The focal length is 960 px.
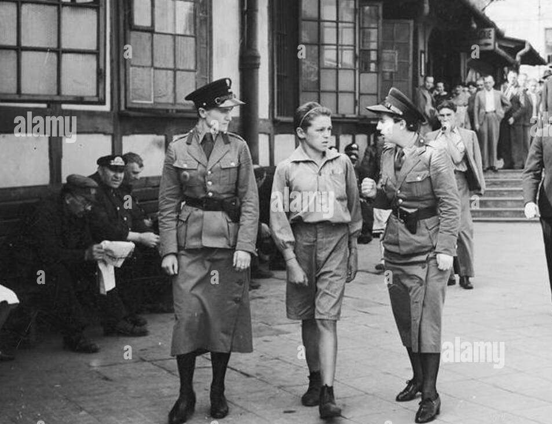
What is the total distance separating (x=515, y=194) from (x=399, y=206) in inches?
507

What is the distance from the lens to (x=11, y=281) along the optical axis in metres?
7.81

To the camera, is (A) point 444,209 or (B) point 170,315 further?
(B) point 170,315

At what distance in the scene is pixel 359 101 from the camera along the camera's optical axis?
15715mm

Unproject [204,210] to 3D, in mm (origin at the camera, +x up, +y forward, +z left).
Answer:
(10, 5765, 426)

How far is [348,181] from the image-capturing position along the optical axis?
5.88 m

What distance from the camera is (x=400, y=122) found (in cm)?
585

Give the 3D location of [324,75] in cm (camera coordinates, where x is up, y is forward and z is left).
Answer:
(207, 1459, -74)

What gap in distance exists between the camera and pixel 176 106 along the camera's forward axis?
9.87 meters

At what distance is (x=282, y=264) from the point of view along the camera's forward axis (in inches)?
467

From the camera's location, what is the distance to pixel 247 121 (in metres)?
12.1

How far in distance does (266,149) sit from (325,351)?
7.45 meters

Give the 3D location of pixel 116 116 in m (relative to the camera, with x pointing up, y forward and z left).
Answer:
(0.91, 9.19, 1.52)

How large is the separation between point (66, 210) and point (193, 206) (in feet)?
7.56

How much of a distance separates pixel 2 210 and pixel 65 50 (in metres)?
1.49

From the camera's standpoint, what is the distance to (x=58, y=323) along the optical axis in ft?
25.1

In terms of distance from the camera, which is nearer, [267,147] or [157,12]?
[157,12]

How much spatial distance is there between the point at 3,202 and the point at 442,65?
18753 millimetres

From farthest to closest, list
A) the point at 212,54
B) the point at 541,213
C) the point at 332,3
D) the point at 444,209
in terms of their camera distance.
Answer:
the point at 332,3
the point at 212,54
the point at 541,213
the point at 444,209

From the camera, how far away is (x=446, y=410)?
5746 millimetres

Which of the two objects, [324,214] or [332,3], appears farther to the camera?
[332,3]

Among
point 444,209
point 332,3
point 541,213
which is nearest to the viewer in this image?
point 444,209

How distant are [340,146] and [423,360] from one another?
9.88m
